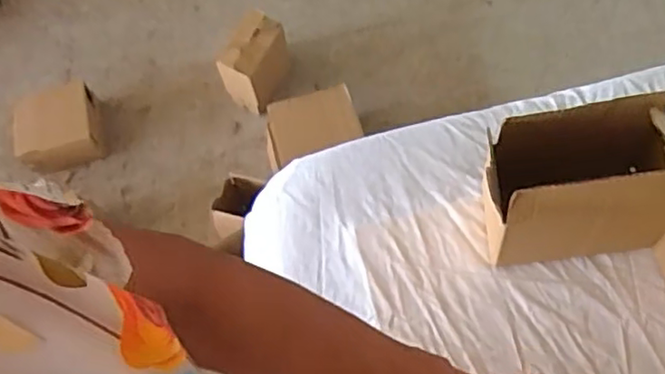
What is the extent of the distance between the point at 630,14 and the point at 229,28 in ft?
3.541

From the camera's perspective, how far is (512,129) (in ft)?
1.927

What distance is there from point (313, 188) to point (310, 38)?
1.061 m

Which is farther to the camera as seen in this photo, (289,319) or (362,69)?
(362,69)

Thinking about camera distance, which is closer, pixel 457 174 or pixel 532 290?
pixel 532 290

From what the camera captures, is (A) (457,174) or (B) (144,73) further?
(B) (144,73)

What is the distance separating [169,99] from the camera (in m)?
1.621

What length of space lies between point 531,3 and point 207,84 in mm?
895

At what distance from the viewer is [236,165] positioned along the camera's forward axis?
155.7cm

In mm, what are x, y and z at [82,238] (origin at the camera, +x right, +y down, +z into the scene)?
(-116, 24, 313)

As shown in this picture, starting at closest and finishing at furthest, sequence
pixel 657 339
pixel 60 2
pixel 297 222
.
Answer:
pixel 657 339 → pixel 297 222 → pixel 60 2

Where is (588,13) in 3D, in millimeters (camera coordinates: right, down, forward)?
(692, -470, 1595)

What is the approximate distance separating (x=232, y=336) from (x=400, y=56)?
4.027 ft

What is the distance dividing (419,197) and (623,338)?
0.867 feet

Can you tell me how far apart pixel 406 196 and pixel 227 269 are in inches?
14.50

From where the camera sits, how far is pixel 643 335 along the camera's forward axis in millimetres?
610

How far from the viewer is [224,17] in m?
1.760

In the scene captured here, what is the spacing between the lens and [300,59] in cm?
158.2

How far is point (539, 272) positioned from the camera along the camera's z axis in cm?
66.4

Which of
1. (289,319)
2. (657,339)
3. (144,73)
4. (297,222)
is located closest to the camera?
(289,319)

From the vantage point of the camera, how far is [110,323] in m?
0.290

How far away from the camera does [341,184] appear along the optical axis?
2.447 feet

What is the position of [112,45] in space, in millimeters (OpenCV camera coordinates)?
(-607, -399, 1813)
